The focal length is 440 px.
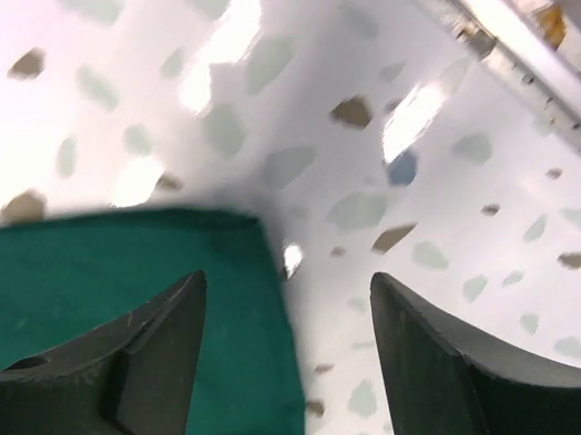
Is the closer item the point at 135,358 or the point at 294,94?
the point at 135,358

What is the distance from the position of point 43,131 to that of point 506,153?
166 mm

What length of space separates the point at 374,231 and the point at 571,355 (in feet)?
0.376

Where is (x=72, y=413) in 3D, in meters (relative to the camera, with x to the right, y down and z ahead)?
(-0.030, 0.027, 0.059)

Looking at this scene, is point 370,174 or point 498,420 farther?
point 370,174

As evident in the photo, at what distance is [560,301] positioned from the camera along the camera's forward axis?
7.21 inches

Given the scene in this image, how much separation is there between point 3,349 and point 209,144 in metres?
0.139

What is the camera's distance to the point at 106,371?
7.1 cm

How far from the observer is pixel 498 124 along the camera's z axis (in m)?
0.153

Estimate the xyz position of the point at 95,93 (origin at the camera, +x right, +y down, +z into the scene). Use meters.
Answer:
(-0.067, -0.043, 0.150)

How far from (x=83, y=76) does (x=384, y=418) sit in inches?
7.85

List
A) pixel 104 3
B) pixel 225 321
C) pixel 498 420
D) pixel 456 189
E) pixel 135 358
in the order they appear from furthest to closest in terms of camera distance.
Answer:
1. pixel 225 321
2. pixel 456 189
3. pixel 104 3
4. pixel 135 358
5. pixel 498 420

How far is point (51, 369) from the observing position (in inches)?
2.72

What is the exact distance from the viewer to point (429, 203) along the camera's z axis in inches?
6.52

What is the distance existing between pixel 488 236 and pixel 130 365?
0.467ft

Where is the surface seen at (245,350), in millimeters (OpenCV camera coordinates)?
(-20, 59, 193)

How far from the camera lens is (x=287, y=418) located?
211 mm

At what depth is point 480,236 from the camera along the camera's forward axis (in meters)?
0.171

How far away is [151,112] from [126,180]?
28 millimetres

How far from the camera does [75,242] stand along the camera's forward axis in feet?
0.561

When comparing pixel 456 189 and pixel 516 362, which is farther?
pixel 456 189

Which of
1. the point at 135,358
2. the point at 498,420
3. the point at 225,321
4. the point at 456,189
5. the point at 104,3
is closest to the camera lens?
the point at 498,420

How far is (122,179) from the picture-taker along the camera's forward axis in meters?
0.163
